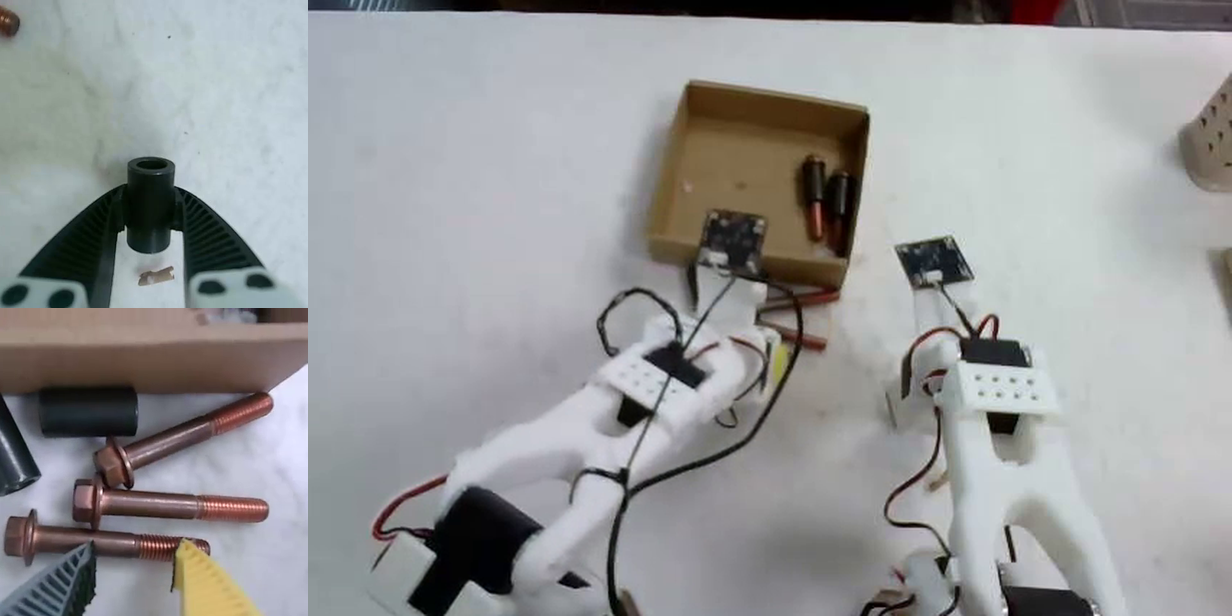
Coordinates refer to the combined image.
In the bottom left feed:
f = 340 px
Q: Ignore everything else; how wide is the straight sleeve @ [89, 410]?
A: About 2.3 cm
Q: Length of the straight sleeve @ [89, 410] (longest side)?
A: About 4.7 cm
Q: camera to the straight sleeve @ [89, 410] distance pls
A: About 16.0 cm
